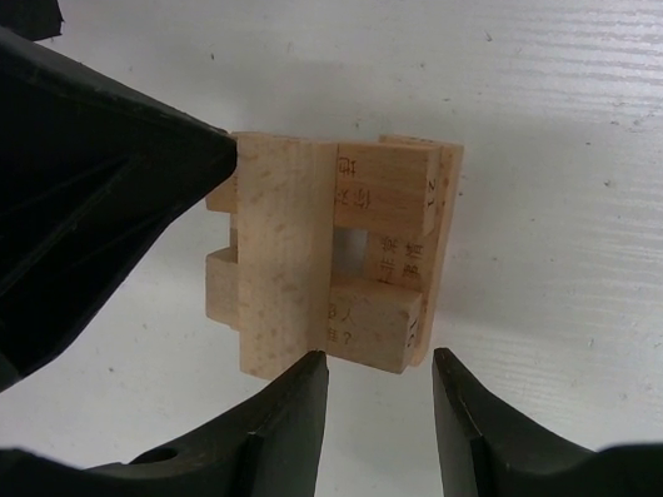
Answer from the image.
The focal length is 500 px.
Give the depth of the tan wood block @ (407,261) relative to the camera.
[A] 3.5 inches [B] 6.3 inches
B
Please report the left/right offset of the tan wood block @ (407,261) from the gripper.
right 0.3 inches
